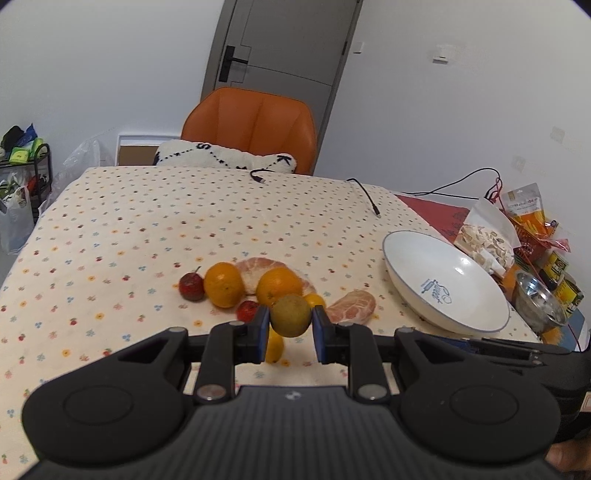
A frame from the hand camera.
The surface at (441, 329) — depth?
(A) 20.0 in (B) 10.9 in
B
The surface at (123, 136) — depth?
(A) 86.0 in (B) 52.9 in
B
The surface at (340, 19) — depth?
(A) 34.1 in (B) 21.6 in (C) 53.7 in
C
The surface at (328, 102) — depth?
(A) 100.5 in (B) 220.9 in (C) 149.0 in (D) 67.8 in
D
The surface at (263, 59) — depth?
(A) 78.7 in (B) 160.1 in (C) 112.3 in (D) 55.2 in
D
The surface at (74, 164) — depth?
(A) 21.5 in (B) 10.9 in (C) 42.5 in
C
